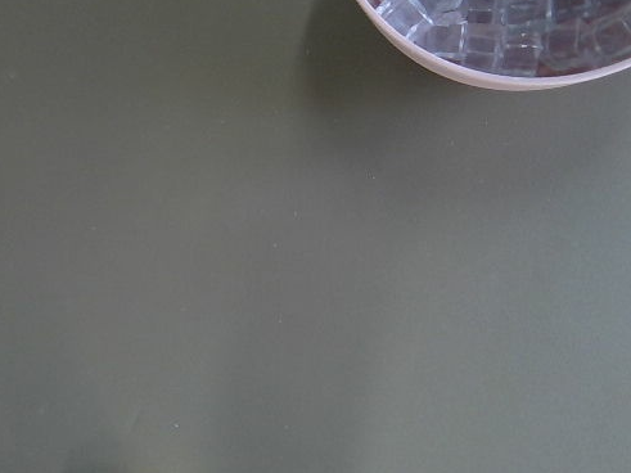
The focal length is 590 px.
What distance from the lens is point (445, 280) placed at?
0.368 meters

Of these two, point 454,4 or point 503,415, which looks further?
point 503,415

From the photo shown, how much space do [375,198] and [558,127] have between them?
117 millimetres

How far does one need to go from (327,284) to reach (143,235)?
126mm

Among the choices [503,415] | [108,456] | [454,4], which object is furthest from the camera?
[108,456]

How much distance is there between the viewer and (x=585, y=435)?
35.7 centimetres

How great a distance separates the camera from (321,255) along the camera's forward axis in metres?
0.377

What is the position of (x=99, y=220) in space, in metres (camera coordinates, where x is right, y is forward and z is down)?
(-0.146, 0.394, -0.011)

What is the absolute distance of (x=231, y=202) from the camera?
38.4 centimetres

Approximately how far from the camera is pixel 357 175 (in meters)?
0.376

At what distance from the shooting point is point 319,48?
0.381 m

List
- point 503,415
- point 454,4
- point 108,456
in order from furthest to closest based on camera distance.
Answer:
point 108,456
point 503,415
point 454,4

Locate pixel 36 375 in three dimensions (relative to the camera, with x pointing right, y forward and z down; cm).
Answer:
(-18.8, 39.6, 9.4)

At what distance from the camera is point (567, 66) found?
30.6 cm

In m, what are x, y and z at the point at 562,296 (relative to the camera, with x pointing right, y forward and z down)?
(0.145, 0.360, 0.035)

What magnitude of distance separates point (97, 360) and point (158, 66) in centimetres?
20.1

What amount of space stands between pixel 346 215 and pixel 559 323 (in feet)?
0.461

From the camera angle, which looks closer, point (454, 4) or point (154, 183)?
point (454, 4)

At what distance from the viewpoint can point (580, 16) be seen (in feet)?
1.005

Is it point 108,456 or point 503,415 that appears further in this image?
point 108,456

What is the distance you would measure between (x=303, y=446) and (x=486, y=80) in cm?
24.1

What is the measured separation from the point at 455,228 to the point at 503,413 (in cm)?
11.2

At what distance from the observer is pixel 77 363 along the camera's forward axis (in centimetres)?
39.3
